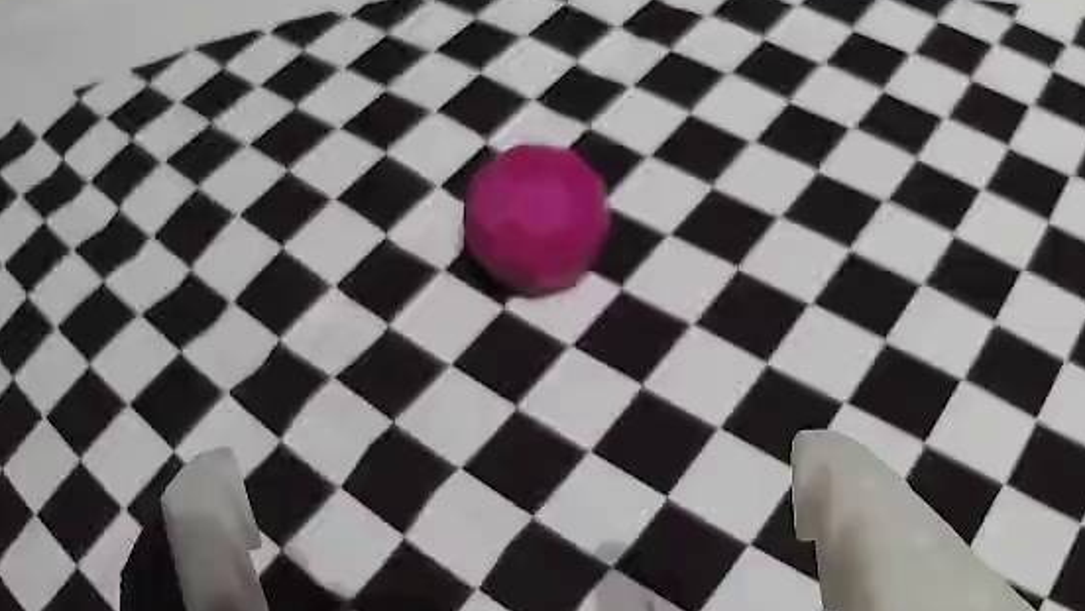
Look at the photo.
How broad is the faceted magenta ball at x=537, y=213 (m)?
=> 0.033 m
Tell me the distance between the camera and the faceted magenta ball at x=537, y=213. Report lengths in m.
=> 0.237 m
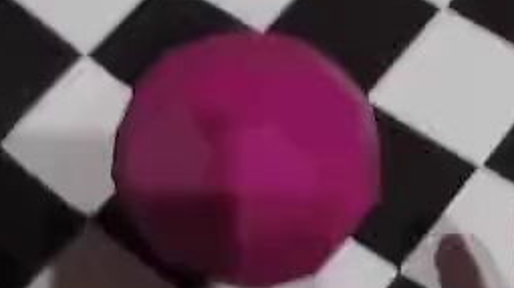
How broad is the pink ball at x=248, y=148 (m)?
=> 0.033 m
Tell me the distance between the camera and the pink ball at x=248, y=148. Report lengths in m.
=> 0.126 m
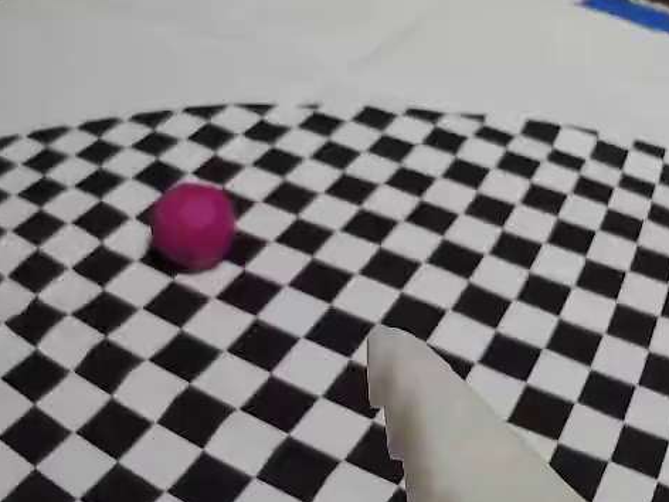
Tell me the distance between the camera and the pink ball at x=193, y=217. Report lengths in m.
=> 0.295 m
